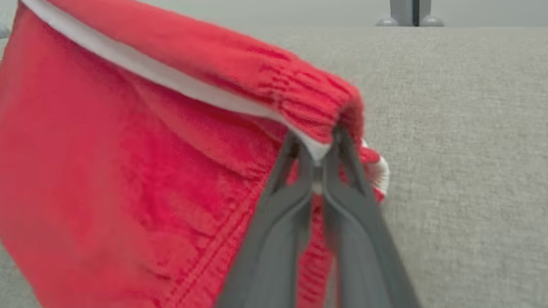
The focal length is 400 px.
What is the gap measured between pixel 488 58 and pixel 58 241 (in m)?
0.279

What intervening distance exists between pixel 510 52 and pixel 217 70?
0.238 meters

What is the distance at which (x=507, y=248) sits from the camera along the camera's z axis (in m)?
0.150

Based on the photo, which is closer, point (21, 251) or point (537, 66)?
point (21, 251)

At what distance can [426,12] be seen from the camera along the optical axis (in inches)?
23.01

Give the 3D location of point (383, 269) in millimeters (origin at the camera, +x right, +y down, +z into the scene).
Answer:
(18, 19, 65)

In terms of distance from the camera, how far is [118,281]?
16.5 cm

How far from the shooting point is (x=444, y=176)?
0.183m

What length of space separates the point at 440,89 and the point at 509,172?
0.078m

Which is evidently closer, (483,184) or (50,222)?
(483,184)

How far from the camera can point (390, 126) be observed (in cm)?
21.9

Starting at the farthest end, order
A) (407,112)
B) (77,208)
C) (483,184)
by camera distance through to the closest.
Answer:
(407,112) → (77,208) → (483,184)

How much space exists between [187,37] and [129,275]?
94mm

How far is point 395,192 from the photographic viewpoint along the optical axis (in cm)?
18.2

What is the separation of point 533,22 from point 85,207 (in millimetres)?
619

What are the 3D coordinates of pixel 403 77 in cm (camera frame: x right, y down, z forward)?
(8.9, -5.3, 25.8)

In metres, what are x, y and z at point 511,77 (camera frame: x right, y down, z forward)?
(0.153, -0.049, 0.233)

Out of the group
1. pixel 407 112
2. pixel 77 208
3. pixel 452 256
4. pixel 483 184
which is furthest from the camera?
pixel 407 112

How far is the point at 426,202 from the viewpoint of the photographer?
0.174 m

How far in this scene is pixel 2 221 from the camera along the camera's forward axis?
0.225 m

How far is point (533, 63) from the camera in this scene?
24.0 cm

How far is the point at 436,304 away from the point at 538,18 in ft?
1.848

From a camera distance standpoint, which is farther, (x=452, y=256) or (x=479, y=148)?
(x=479, y=148)
